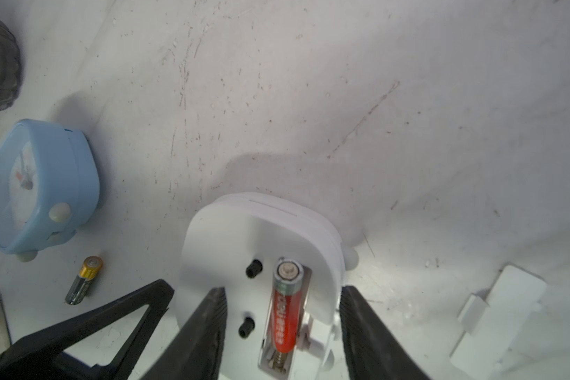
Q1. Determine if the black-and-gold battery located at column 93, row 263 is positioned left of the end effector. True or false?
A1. True

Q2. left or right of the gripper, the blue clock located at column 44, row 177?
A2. Left

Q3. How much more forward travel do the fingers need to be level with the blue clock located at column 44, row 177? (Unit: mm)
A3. 86 mm

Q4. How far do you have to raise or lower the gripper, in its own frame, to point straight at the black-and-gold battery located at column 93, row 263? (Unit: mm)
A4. 80 mm down

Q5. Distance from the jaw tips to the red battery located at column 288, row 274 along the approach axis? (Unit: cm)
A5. 1.2 cm

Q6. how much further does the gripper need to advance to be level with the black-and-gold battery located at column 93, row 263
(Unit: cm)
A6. 8.9 cm

